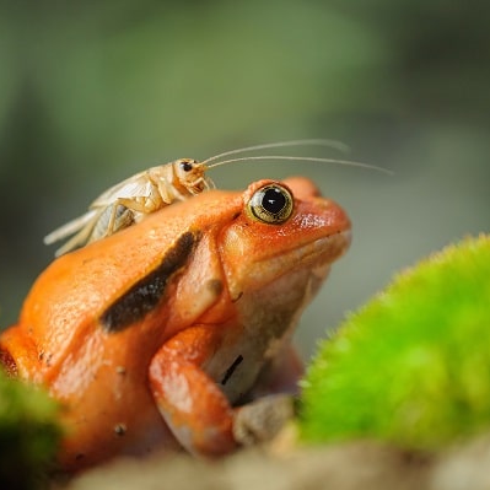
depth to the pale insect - 22 cm
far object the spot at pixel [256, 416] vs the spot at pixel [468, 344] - the spot at pixel [256, 416]
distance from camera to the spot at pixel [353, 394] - 17 cm
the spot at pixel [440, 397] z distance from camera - 16 cm
